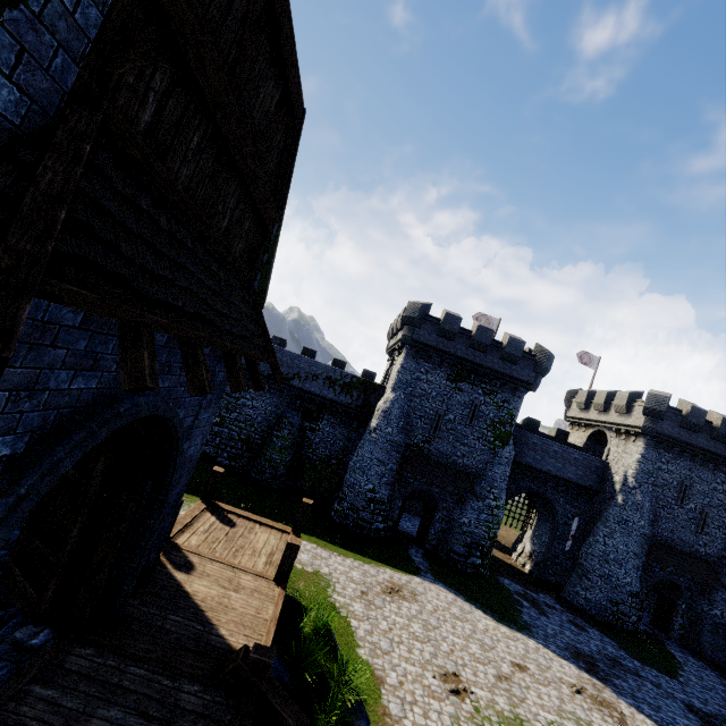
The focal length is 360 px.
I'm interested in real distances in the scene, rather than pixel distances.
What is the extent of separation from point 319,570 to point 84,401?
56.9 feet

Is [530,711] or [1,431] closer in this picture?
[1,431]

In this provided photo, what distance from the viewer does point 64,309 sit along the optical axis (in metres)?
2.89

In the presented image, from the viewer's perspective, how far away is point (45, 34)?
2.03 meters

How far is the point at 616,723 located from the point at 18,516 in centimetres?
2193

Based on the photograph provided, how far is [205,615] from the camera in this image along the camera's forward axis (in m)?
6.71

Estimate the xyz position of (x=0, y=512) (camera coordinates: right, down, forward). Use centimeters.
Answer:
(-277, 114, 277)

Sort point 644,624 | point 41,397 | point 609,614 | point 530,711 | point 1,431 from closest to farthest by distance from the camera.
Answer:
point 1,431 < point 41,397 < point 530,711 < point 609,614 < point 644,624

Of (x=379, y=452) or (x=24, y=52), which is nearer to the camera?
(x=24, y=52)

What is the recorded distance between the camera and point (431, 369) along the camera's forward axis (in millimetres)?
27438

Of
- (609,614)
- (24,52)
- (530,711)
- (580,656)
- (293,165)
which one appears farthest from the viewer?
(609,614)

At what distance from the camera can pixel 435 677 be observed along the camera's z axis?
43.8 ft

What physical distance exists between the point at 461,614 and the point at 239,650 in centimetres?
1697

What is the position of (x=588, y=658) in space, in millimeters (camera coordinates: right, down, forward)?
(12028, 15785, 19391)

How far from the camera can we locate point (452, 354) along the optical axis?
27.1 meters

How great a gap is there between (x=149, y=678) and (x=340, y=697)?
12.6ft

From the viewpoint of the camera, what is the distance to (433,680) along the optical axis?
13.2m

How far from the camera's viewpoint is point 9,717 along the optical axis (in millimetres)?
4141

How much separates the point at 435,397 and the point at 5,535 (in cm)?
2589

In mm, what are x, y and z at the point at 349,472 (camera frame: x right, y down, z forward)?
(-959, 8048, 26688)

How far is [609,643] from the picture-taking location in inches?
889

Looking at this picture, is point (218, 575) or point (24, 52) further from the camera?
point (218, 575)

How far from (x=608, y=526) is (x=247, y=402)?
2987cm
